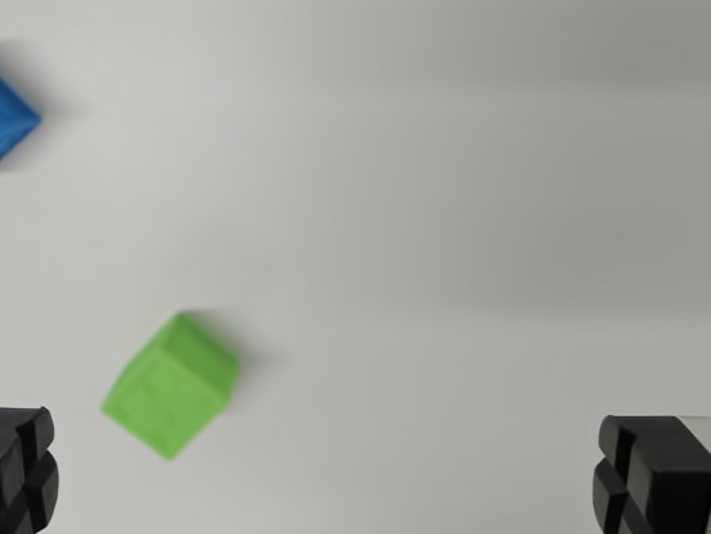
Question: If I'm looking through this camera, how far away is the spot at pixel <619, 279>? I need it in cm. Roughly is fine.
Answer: 44

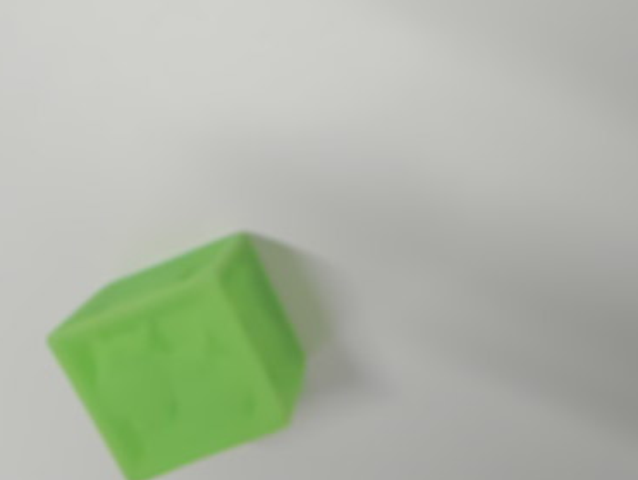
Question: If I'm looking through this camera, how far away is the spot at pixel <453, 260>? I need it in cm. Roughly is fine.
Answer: 30

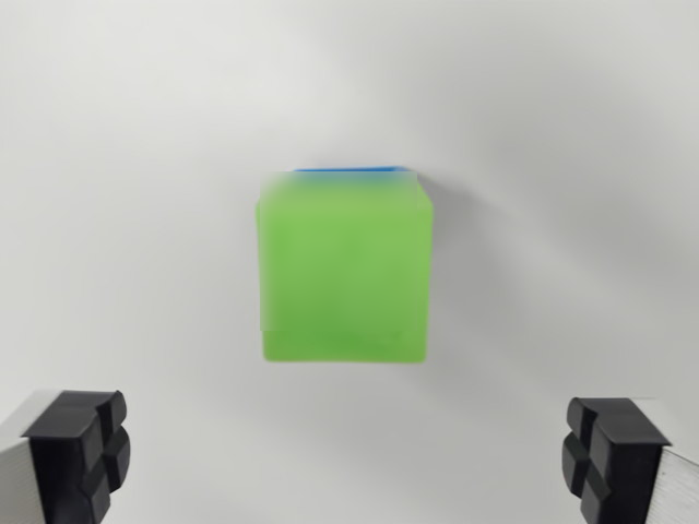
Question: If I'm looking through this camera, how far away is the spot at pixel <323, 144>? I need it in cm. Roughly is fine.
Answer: 27

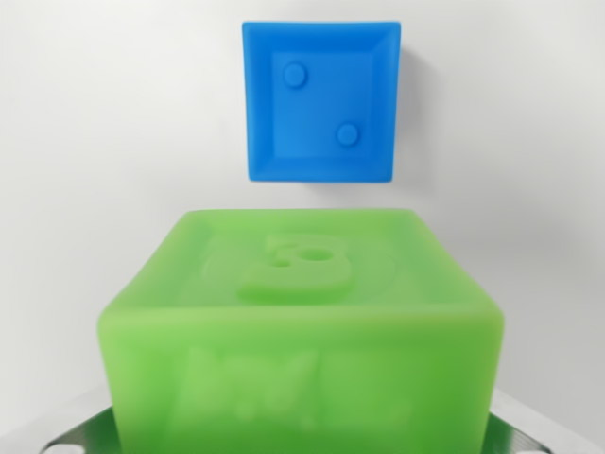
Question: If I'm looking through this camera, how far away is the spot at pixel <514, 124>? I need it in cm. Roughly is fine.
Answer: 22

